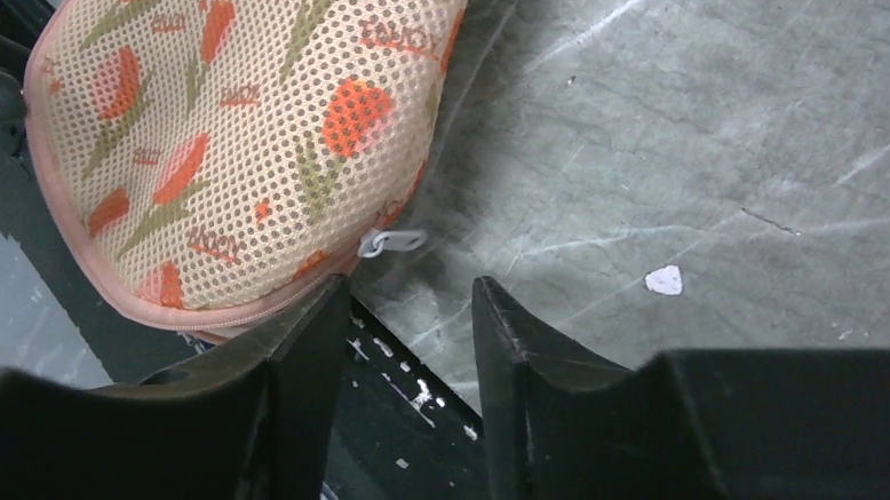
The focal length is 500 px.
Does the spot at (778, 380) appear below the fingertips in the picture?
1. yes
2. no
1
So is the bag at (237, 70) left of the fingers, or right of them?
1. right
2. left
2
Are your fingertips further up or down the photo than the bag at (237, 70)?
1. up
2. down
2
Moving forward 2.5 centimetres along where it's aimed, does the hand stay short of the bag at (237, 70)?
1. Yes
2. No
1
